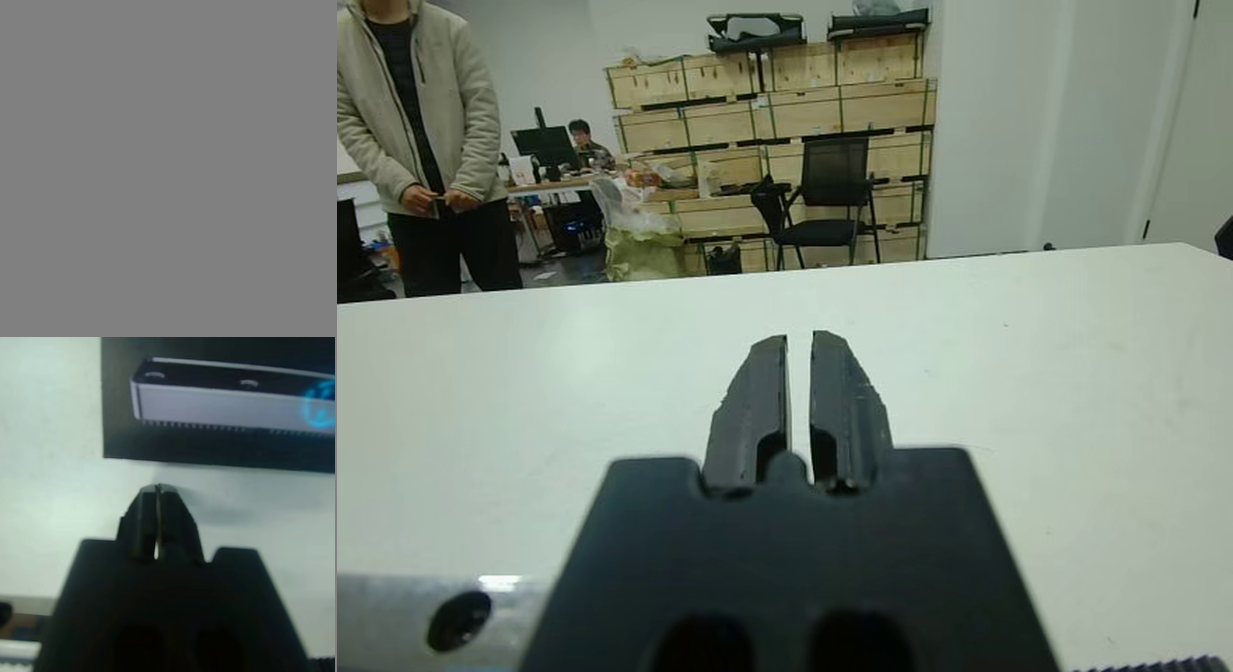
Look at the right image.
**Find the distance between the person at (420, 133) and the camera. I need it in mm. Format: JSON**
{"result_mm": 1107}

**depth of the black chair at (821, 196)
I need it in mm. Format: JSON**
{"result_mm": 2535}

**Point (965, 358) closer than point (427, 180)? Format: JSON**
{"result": true}

